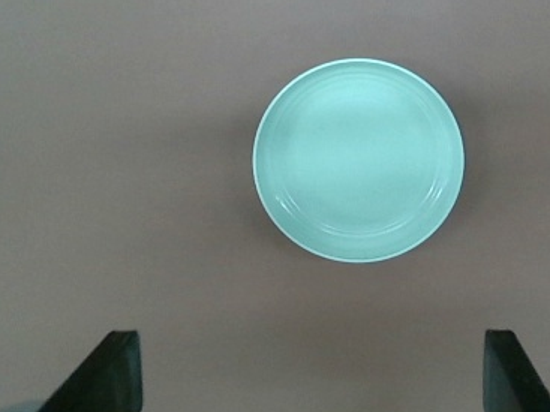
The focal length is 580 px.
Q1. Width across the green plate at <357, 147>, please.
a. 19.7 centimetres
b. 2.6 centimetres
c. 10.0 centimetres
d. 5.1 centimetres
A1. a

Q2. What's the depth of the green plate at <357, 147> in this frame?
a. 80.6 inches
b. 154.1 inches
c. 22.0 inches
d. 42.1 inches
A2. c

